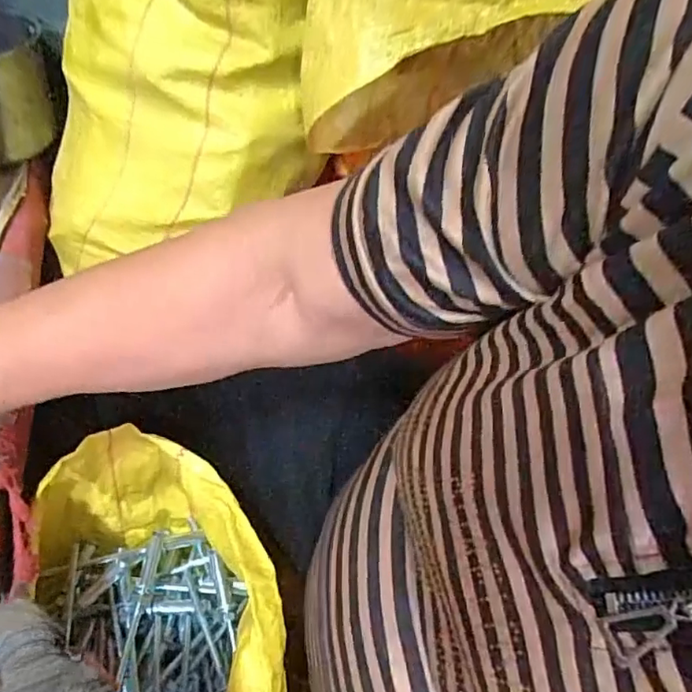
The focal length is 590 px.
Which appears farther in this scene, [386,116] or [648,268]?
[386,116]

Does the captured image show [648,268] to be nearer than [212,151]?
Yes

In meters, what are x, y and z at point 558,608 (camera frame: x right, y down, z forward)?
(0.070, 0.092, 0.207)

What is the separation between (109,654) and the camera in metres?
0.39

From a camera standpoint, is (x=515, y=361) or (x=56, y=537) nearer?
(x=515, y=361)

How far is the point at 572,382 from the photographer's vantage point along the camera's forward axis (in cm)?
22.8

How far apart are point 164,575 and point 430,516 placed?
0.29 meters

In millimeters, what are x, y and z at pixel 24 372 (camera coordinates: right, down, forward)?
(-173, 14, 288)

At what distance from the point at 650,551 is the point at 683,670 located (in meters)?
0.03

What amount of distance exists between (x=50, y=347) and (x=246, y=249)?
0.379 feet

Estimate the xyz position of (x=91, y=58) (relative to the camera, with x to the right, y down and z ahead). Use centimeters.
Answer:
(-20.5, -21.9, 47.5)

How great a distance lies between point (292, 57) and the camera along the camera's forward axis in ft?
1.61

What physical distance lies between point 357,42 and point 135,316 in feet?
0.63

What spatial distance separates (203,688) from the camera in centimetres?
39.3

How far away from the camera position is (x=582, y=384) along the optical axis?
0.22m

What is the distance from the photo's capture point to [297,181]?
53.5cm

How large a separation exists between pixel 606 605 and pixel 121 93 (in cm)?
47.6

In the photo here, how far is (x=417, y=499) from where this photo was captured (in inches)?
10.53

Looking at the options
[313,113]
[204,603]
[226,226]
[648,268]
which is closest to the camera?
[648,268]

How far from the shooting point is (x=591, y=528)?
0.666ft

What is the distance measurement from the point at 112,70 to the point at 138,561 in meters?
0.39

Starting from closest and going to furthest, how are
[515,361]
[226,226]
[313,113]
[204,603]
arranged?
1. [515,361]
2. [226,226]
3. [313,113]
4. [204,603]

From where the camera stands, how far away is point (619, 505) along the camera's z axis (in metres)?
0.20
